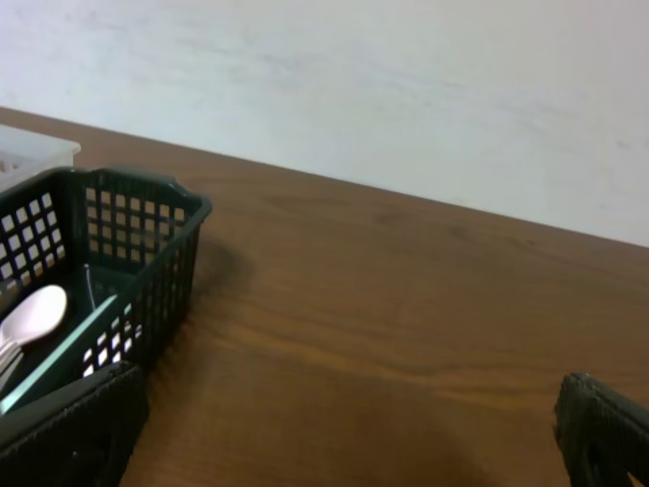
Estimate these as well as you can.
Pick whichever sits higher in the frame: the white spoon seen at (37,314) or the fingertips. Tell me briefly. The white spoon seen at (37,314) is higher in the frame.
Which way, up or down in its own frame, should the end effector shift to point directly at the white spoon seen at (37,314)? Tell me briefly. It's down.
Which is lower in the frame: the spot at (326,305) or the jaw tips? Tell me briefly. In the frame, the jaw tips appear lower than the spot at (326,305).
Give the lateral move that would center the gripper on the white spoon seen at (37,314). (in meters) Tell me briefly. 0.215 meters left, approximately.
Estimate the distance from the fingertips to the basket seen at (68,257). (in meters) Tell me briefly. I'd put it at 0.338 meters.
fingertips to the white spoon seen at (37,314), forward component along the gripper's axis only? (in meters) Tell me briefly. I'd say 0.178 meters.
